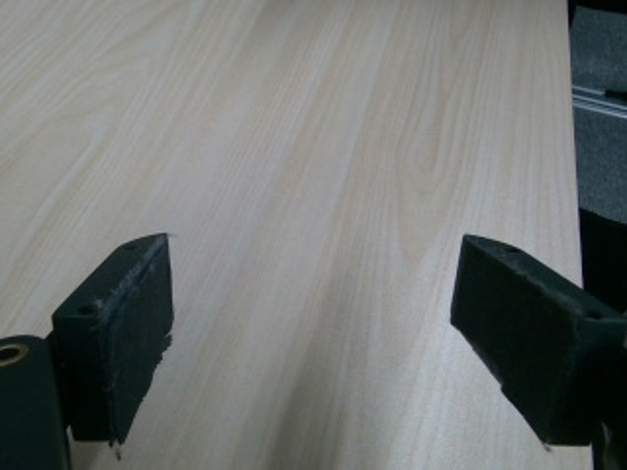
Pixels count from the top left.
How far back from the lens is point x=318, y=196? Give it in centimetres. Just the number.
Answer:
19.5
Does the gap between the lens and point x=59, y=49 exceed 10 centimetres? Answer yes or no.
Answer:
Yes
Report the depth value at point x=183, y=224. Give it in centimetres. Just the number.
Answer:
18.0
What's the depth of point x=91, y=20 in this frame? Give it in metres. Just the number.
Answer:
0.249
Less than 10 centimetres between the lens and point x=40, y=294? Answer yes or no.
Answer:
No
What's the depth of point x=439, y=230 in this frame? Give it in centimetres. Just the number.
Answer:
19.1
